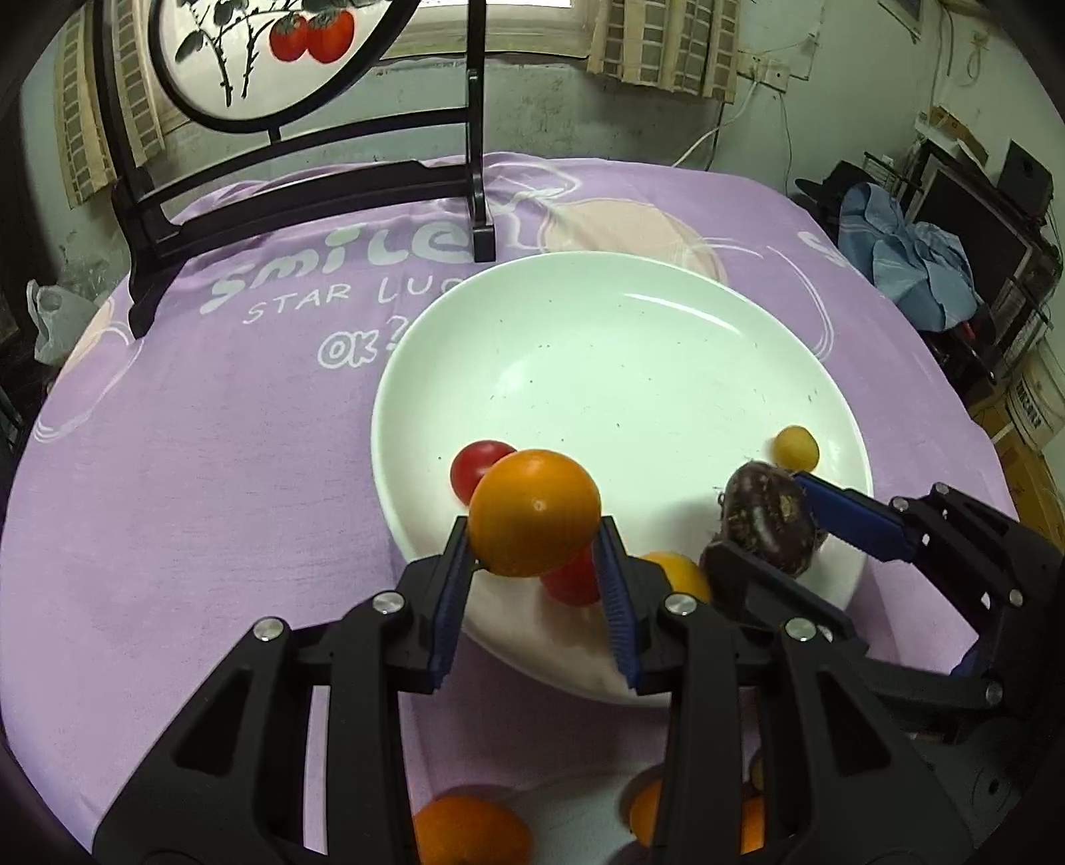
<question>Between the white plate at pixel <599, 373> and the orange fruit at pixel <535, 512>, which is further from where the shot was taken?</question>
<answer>The white plate.</answer>
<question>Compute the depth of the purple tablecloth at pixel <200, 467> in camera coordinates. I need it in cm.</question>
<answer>17.3 centimeters.</answer>
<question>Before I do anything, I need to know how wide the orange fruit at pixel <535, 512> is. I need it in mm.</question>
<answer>36 millimeters.</answer>
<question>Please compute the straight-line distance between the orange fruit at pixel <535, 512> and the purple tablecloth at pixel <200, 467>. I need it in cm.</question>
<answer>20.0 centimeters.</answer>
